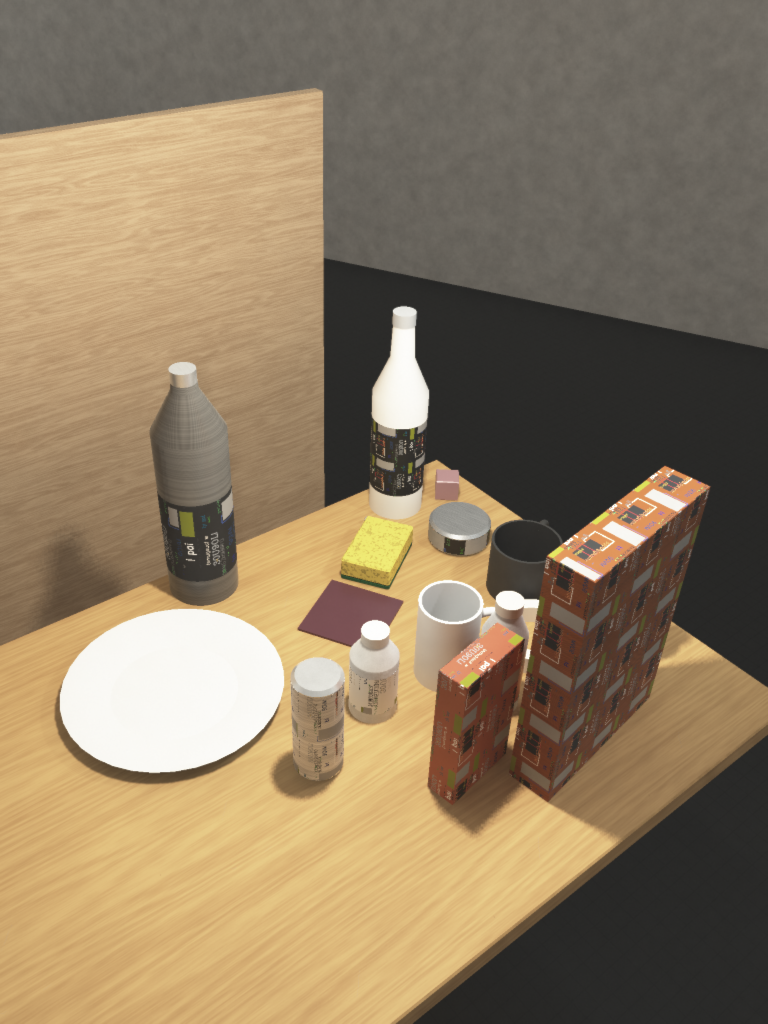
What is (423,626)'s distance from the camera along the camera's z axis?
105.7 centimetres

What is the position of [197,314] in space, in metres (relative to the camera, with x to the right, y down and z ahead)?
(-0.285, -0.301, 1.460)

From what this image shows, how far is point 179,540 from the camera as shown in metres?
1.143

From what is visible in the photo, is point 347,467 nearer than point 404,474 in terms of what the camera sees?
No

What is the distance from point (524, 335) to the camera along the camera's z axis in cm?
379.5

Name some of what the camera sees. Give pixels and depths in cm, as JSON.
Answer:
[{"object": "mug", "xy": [521, 547], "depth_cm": 126.6}, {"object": "box", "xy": [603, 627], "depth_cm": 87.0}]

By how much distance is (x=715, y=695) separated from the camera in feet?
3.640

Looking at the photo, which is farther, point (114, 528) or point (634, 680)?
point (114, 528)

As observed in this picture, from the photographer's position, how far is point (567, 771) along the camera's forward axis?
0.986 metres

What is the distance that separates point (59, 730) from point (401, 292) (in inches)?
129.80

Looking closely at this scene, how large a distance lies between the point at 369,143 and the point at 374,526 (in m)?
3.104

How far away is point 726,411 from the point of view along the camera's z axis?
3.366 metres

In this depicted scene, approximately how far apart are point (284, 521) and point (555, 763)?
962mm

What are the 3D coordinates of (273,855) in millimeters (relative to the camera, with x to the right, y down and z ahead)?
(-106, 331, 922)

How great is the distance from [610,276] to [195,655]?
3.176 m

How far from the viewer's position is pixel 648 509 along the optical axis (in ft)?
2.921

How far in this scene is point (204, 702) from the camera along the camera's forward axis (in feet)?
3.508

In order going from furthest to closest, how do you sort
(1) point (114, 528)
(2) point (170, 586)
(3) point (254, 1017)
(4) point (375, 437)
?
(1) point (114, 528)
(4) point (375, 437)
(2) point (170, 586)
(3) point (254, 1017)
